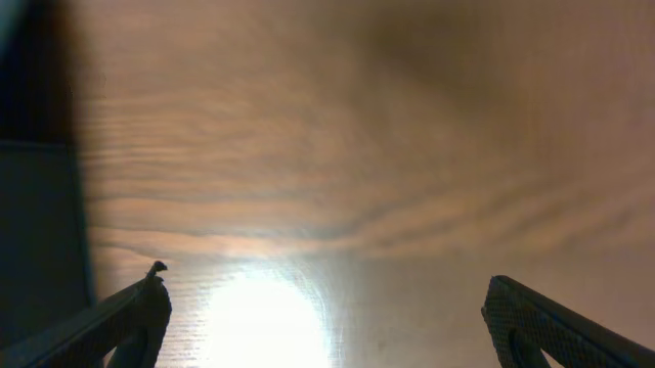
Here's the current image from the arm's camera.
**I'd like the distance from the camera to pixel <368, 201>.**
about 24.0 cm

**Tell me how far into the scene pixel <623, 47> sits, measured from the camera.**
about 22.2 cm

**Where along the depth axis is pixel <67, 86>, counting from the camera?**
about 25.2 cm

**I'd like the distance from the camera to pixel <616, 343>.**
about 6.1 cm

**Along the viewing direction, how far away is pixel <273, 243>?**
about 24.7 cm

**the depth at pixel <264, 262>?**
about 24.8 cm

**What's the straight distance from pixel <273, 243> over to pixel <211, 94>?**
about 12.0 cm

